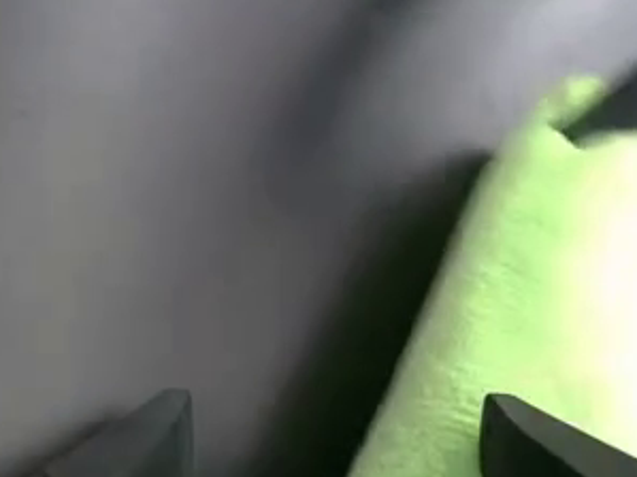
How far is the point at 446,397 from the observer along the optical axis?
12.1cm

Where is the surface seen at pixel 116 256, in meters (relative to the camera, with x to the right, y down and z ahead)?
(-0.036, 0.003, 0.122)

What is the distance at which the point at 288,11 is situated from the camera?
181 mm

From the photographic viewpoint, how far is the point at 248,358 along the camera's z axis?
13.4 cm

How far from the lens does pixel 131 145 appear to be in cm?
13.3

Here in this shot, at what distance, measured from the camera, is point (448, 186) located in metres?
0.205

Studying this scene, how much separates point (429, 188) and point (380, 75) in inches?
1.37

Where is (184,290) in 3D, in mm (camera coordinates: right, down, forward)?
(-26, 10, 129)

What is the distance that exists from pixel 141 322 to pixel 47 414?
0.024 meters

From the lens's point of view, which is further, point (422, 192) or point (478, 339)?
point (422, 192)

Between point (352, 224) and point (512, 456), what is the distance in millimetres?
88

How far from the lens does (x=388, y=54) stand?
0.679 feet

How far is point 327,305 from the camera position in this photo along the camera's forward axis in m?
0.155

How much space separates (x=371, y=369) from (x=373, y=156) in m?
0.059

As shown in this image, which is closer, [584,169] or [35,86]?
[35,86]

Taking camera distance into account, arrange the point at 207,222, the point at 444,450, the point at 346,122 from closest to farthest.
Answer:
1. the point at 444,450
2. the point at 207,222
3. the point at 346,122

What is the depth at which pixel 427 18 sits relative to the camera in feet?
0.752

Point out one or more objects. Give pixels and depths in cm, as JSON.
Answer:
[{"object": "towel", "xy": [542, 337], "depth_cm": 13.2}]
